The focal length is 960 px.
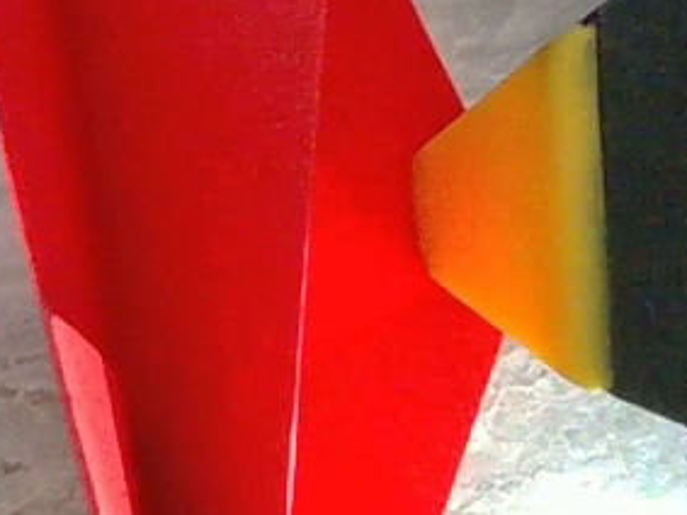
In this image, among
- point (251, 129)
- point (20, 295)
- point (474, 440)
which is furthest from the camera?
point (474, 440)

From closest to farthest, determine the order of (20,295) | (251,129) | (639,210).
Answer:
1. (639,210)
2. (251,129)
3. (20,295)

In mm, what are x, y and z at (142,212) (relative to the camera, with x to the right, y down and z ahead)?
(-25, -5, 117)

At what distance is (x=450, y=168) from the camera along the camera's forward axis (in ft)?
0.393

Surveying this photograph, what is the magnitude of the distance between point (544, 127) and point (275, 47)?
3.1 cm

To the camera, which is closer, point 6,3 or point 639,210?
point 639,210

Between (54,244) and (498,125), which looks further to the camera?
(54,244)

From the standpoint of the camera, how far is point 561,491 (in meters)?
0.160

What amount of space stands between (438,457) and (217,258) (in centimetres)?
5.4

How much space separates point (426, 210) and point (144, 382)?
0.045 metres

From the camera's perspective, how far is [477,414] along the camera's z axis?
0.147m

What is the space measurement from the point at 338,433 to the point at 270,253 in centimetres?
4.2

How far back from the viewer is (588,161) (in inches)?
3.53

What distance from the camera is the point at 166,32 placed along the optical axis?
0.110 meters

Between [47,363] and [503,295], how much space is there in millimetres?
68

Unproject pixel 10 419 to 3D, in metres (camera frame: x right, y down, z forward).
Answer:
(-0.047, 0.023, 0.133)

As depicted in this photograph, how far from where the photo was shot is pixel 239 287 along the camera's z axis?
11.1 cm

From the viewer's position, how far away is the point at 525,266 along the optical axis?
99 mm

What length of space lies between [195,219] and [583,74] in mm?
48

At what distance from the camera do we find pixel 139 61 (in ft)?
0.371

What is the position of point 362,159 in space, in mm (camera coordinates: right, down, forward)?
(3, -15, 143)

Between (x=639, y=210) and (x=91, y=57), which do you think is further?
(x=91, y=57)

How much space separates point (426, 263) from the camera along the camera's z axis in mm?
138
